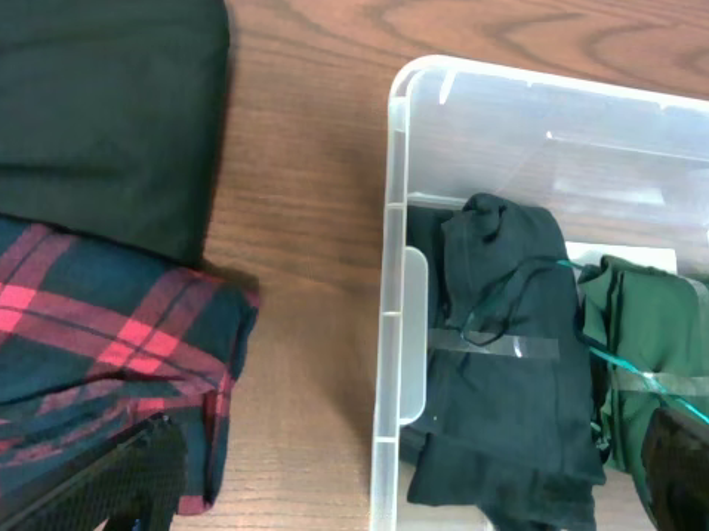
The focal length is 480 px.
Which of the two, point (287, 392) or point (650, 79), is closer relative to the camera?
point (287, 392)

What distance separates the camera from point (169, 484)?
0.10m

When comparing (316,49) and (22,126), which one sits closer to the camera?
(22,126)

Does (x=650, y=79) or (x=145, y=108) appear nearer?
(x=145, y=108)

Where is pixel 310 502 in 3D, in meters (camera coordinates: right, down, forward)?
(-0.027, 0.147, 0.301)

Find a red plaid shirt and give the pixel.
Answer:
[62, 354]

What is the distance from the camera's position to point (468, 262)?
29.9 centimetres

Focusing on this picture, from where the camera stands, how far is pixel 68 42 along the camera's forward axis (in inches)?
12.95

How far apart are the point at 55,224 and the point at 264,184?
0.429ft

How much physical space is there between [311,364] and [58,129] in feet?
0.69

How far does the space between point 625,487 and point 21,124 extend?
17.79 inches

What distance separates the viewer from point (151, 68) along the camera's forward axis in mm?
328

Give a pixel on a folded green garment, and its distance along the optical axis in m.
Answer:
[683, 354], 0.285 m

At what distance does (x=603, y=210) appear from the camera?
0.36 meters

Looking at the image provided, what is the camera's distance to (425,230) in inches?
12.89

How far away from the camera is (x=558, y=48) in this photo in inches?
16.77

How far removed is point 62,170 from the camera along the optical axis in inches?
11.67

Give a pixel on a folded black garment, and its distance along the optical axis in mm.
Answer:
(512,354), 292 mm

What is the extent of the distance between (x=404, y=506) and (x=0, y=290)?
0.26 meters

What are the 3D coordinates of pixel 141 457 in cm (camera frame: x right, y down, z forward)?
(-3.6, 3.3, 8.6)
